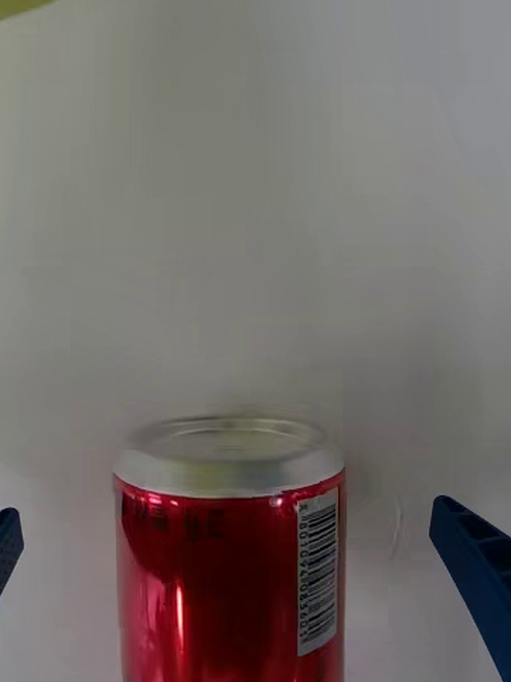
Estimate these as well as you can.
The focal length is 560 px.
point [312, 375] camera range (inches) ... 6.0
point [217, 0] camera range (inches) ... 5.8
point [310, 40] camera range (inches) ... 5.8
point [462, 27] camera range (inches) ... 5.7
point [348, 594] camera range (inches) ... 6.1
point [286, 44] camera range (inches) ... 5.8
